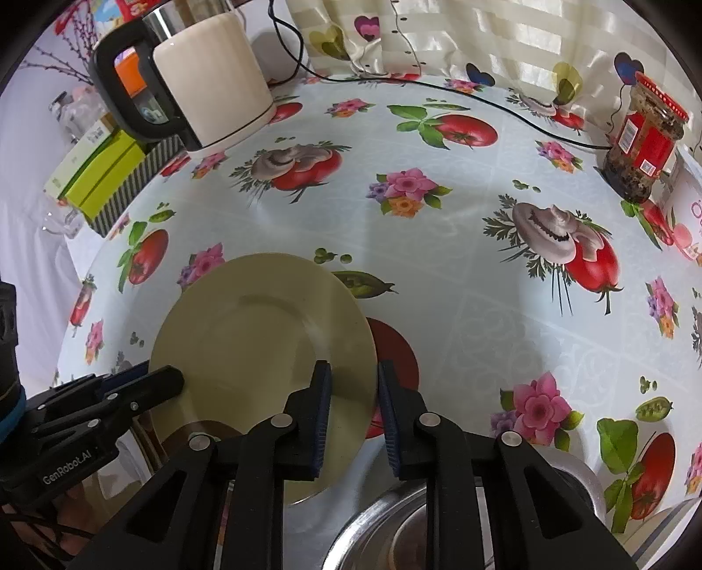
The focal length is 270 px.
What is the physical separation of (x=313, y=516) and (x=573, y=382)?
16.0cm

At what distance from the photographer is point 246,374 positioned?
0.461ft

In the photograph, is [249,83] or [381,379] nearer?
[381,379]

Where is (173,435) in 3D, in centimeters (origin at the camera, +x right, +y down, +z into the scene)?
(-10.7, 8.3, 12.2)

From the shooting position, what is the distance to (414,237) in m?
0.166

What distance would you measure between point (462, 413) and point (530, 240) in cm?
12.1

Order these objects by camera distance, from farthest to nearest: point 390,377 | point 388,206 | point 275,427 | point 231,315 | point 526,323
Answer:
point 388,206 → point 231,315 → point 526,323 → point 390,377 → point 275,427

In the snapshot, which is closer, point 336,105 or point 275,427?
point 275,427

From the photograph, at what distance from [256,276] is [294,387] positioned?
6.8 cm

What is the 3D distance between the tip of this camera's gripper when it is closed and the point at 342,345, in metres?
0.014

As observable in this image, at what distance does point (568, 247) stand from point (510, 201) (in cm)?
5.5

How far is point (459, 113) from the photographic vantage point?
22.7 centimetres

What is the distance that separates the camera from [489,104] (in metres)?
0.232

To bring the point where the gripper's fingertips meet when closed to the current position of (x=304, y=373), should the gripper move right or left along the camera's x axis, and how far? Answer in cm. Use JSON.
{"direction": "left", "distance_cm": 2.5}

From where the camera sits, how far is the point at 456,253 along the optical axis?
0.511 feet

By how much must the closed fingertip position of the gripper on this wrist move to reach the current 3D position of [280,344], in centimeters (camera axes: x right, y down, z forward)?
(-3.9, -1.1, 1.3)

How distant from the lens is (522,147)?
191 millimetres

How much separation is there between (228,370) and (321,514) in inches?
3.83

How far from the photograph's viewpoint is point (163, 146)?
304 mm

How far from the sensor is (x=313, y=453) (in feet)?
0.226

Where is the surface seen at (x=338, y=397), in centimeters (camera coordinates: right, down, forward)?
(-0.5, 4.7, 12.1)

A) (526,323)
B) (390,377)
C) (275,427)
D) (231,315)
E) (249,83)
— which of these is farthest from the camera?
(249,83)

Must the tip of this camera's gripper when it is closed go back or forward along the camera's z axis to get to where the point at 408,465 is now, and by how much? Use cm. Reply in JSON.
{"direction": "back", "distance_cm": 6.6}

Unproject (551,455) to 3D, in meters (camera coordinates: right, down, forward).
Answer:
(0.107, 0.084, 0.095)

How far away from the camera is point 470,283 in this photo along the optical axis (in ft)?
0.480

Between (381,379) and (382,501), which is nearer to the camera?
(382,501)

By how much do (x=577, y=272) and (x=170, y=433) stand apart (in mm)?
281
